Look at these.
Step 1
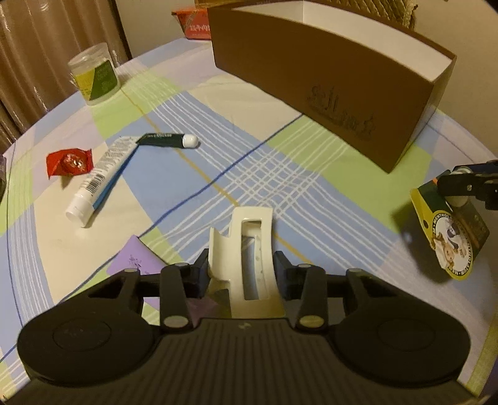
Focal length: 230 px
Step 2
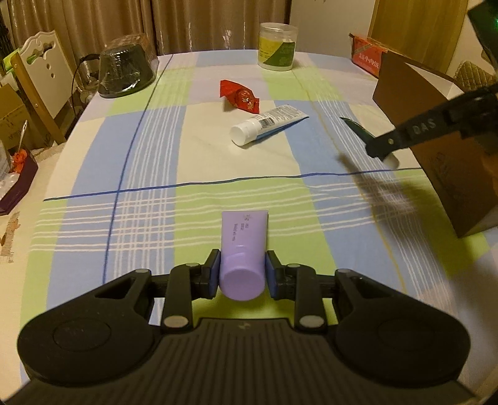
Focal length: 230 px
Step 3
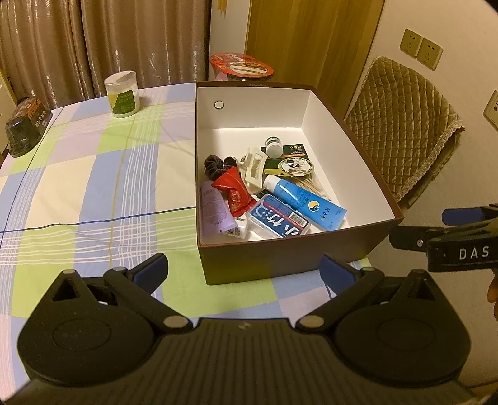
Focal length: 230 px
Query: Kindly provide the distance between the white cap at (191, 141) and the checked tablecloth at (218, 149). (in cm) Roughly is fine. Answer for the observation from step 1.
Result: The vector from the white cap at (191, 141) to the checked tablecloth at (218, 149) has a length of 3 centimetres.
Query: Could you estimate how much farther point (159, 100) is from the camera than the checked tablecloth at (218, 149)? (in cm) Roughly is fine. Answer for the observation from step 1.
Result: Relative to the checked tablecloth at (218, 149), point (159, 100) is further back by 7 centimetres.
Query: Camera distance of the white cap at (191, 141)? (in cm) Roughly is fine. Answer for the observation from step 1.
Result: The distance between the lens and the white cap at (191, 141) is 25 centimetres.
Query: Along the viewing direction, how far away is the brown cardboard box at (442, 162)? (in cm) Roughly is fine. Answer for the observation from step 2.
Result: The brown cardboard box at (442, 162) is at a depth of 24 centimetres.
